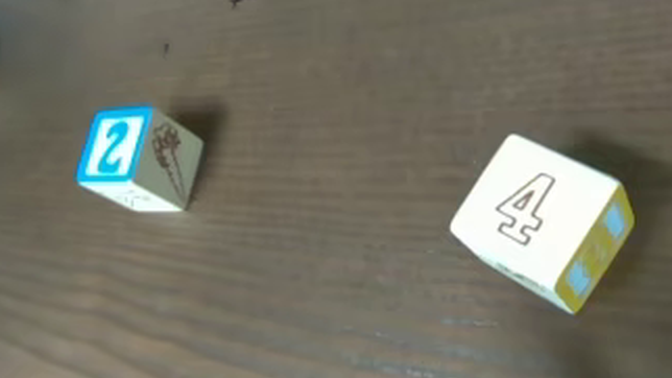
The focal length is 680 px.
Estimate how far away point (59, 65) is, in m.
0.334
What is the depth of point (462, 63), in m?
0.220
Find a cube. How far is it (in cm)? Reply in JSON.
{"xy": [541, 222], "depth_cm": 15.9}
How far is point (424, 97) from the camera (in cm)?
22.3
